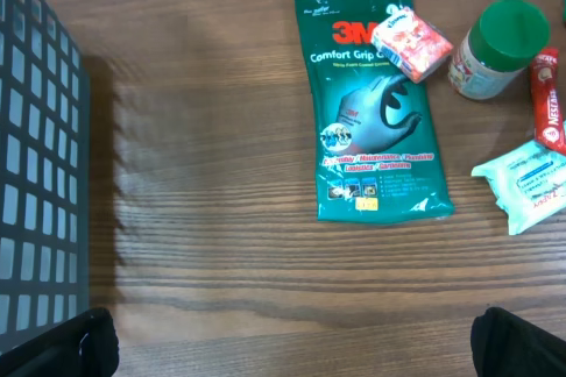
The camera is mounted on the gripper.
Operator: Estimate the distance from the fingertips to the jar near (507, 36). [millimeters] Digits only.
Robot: 363
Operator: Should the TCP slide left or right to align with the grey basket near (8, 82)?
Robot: left
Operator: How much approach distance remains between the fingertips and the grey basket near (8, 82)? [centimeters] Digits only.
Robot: 20
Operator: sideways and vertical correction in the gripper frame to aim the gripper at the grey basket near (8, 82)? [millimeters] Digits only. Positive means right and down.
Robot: -206, -27
